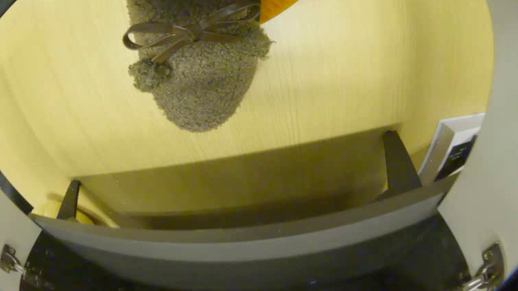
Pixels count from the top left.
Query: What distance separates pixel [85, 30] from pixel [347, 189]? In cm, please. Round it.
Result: Around 46 cm.
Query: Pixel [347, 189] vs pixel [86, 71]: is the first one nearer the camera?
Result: No.
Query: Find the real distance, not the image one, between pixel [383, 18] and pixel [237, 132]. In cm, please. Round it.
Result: Around 23 cm.
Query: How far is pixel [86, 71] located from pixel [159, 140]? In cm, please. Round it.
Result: Around 14 cm.
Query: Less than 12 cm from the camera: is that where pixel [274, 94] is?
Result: No.
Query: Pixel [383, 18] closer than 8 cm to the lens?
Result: No.
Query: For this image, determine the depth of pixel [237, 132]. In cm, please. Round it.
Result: Around 26 cm.
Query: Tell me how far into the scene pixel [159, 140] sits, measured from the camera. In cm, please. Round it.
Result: Around 26 cm.
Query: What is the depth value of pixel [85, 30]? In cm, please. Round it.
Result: Around 16 cm.
